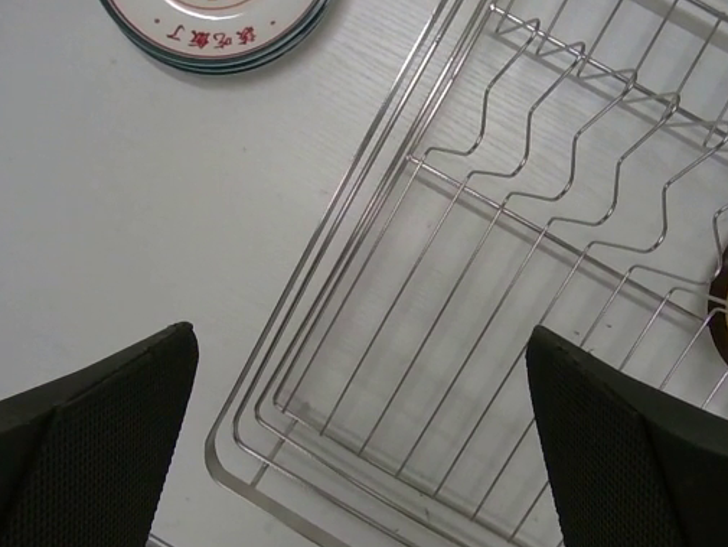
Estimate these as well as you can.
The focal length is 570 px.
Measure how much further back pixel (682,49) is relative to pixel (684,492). 0.293 m
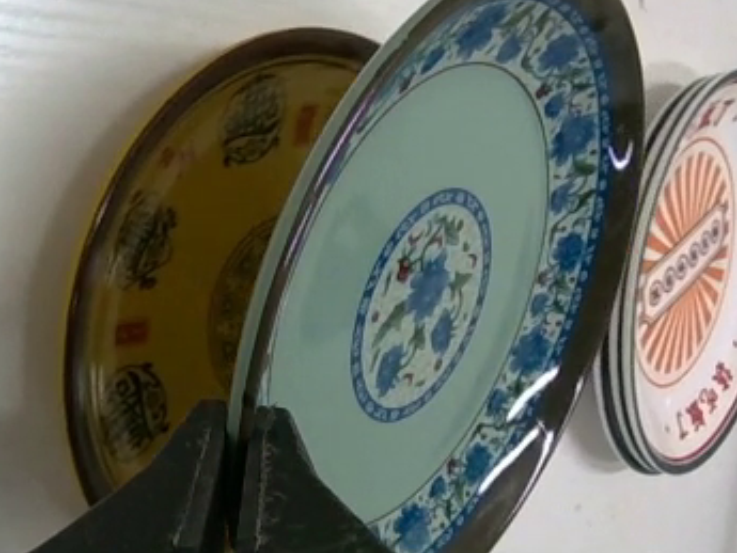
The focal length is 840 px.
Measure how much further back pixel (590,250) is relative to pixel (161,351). 0.034 m
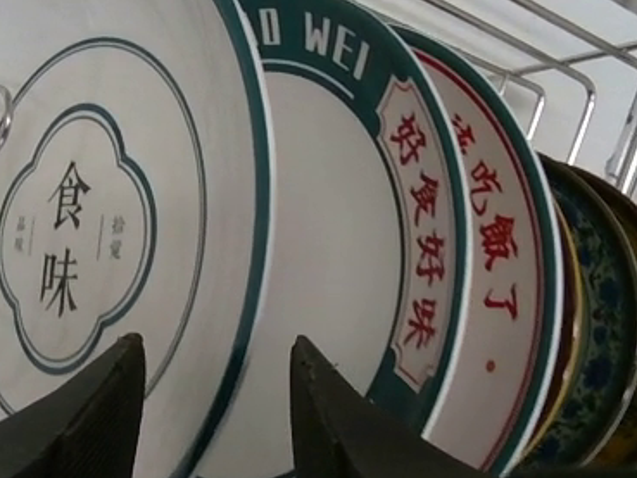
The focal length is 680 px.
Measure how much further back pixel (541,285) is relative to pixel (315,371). 0.067 m
